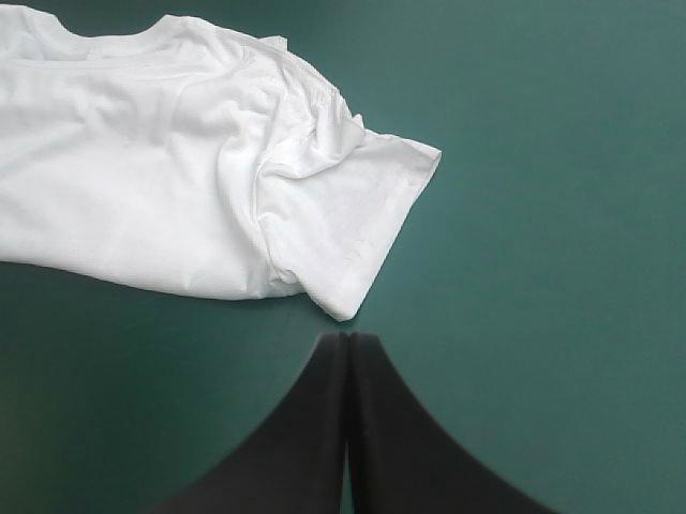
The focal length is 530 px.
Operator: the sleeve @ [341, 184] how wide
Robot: It measures about 129 mm.
